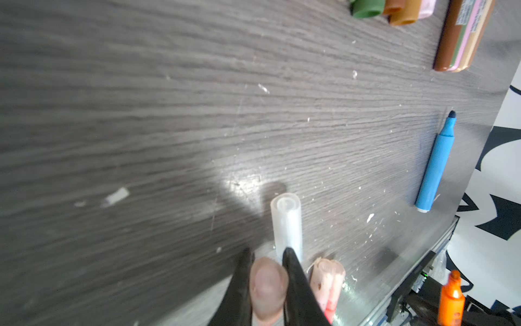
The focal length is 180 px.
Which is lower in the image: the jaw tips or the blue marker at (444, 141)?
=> The jaw tips.
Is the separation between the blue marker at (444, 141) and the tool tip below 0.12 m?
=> No.
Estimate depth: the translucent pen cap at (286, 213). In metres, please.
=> 0.087 m.
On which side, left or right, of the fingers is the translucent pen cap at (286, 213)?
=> Right.
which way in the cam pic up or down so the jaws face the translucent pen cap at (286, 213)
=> Up.
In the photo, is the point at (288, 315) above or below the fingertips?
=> Below.
